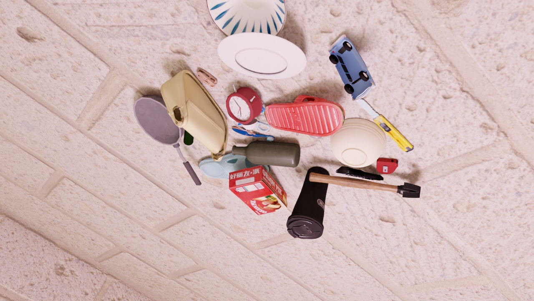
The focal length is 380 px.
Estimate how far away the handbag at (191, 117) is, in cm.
106.2
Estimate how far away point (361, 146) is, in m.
0.99
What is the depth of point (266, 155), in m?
1.12
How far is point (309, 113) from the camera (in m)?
0.97
